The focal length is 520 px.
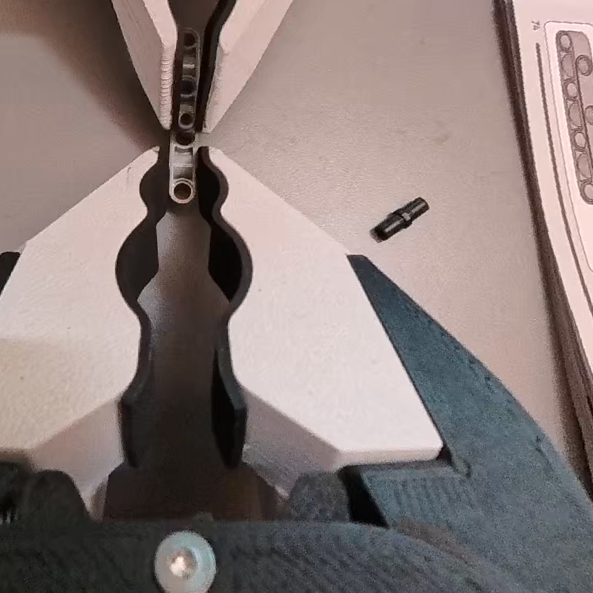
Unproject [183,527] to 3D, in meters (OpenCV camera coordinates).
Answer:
(-0.012, 0.023, 0.057)

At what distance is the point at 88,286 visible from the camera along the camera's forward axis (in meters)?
0.083

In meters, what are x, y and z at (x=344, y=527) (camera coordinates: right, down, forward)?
(0.003, 0.022, 0.060)

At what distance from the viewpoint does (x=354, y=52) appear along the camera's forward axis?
0.164 metres

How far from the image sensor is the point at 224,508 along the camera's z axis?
142 mm

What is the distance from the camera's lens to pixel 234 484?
14.3cm

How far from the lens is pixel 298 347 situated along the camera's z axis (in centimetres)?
8.1

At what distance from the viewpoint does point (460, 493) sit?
0.070m

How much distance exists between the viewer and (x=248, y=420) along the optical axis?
7.4cm

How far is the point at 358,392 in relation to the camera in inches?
3.03

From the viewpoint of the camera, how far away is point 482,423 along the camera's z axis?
77mm
